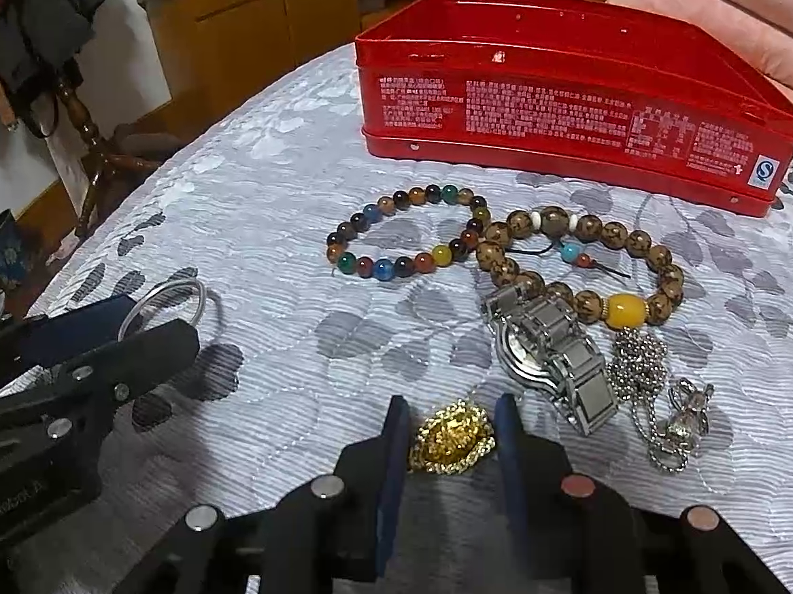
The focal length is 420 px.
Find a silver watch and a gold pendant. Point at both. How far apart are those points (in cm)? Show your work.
Silver watch: at (543, 345), depth ~ 12.2 cm
Gold pendant: at (456, 438), depth ~ 11.5 cm
Gap across the image ~ 3.7 cm
Depth gap = 12.2 - 11.5 = 0.7 cm
Distance = sqrt(gap across the image**2 + depth gap**2) = sqrt(3.7**2 + 0.7**2) = 3.8 cm
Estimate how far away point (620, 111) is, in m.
0.17
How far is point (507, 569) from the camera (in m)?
0.10
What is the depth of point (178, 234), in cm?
18.5
